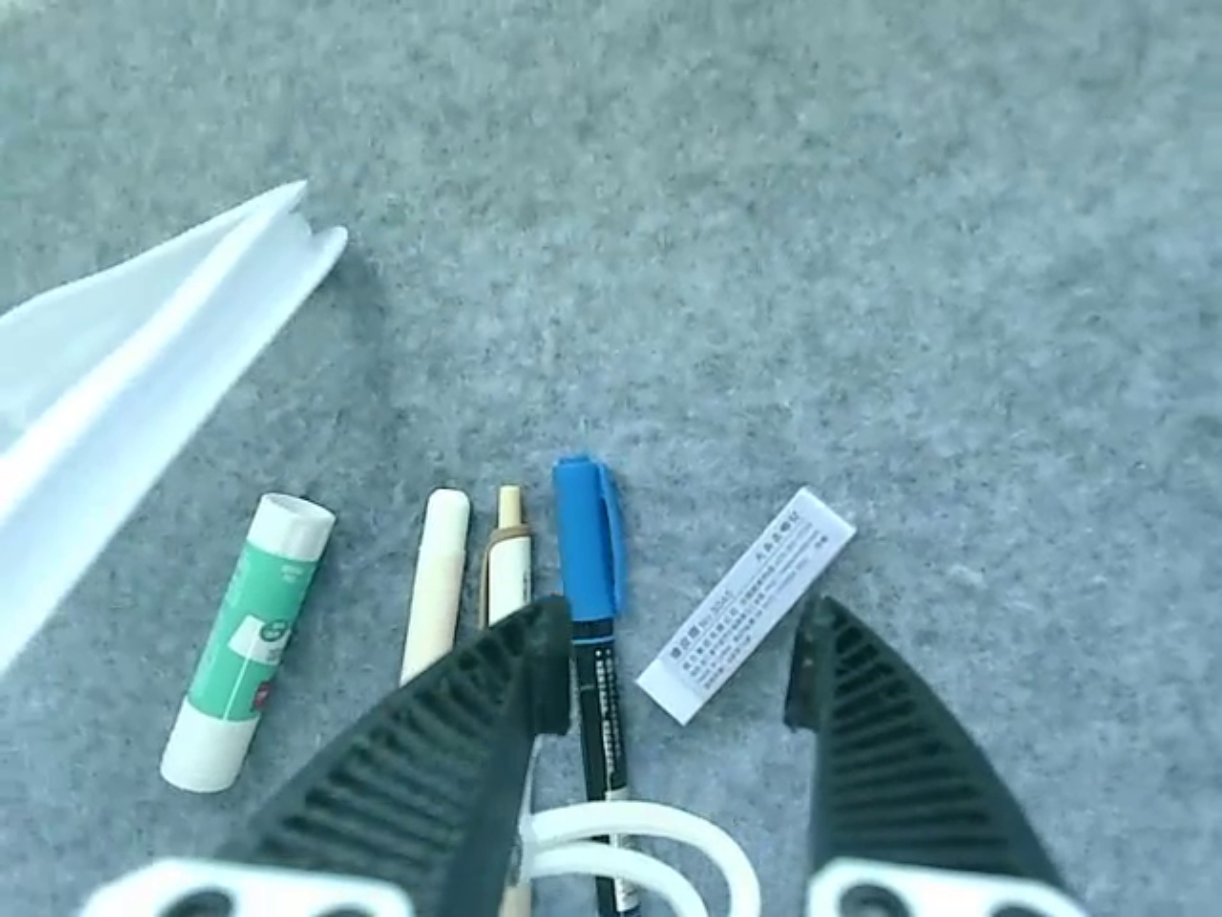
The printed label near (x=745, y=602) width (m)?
0.015 m
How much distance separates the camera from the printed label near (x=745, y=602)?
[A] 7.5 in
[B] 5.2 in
[A] 7.5 in
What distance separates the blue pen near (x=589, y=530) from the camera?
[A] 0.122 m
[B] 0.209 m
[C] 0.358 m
[B] 0.209 m
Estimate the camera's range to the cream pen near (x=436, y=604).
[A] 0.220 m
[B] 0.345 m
[A] 0.220 m
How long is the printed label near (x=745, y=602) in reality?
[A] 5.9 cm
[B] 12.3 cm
[A] 5.9 cm
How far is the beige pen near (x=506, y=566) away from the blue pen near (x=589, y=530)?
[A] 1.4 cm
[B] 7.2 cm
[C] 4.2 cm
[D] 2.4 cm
[D] 2.4 cm
